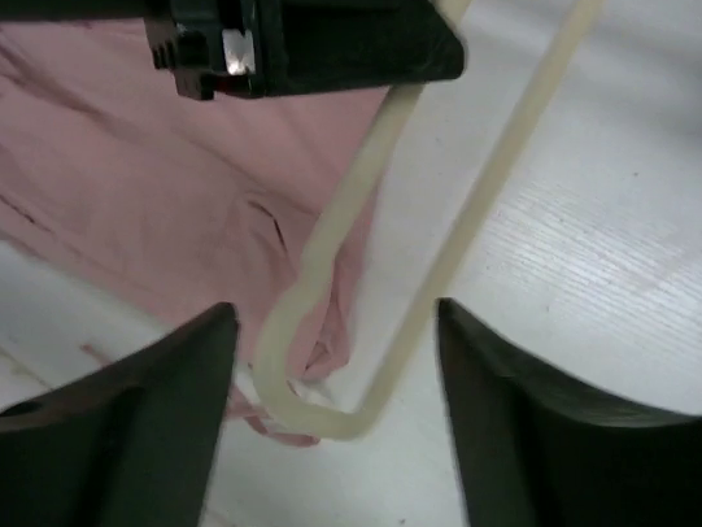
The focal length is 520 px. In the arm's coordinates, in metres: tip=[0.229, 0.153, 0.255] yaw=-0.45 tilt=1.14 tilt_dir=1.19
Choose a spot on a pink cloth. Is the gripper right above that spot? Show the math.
Pink cloth: pixel (177, 201)
Where the gripper would land: (397, 352)
Offset right in the picture ≈ -0.156 m
Offset up in the picture ≈ 0.109 m
Picture right, in the arm's axes = (cos(yaw), sin(yaw)) = (cos(-0.45), sin(-0.45)) = (0.900, -0.435)
Picture up, in the arm's axes = (-sin(yaw), cos(yaw)) = (0.435, 0.900)
Move = offset right × picture right + offset up × picture up = -0.156 × (0.900, -0.435) + 0.109 × (0.435, 0.900) = (-0.093, 0.166) m
Target = tip + move = (0.229, 0.153) + (-0.093, 0.166) = (0.136, 0.319) m
Distance to move = √((-0.093)² + 0.166²) = 0.190 m
Lined up (within 0.02 m)? 0.190 ≥ 0.02, so no
